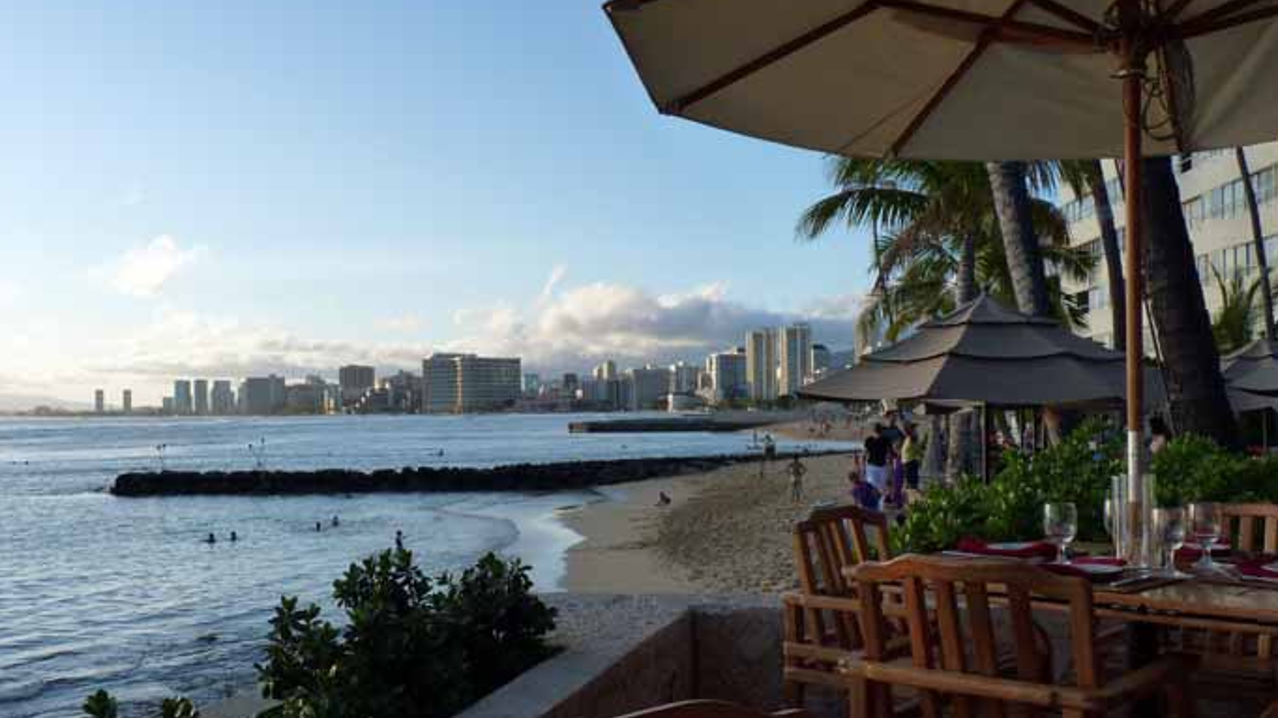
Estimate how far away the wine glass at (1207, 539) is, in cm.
331.8
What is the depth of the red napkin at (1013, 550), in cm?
360.5
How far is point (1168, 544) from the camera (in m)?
3.283
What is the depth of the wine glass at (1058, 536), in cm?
339.6
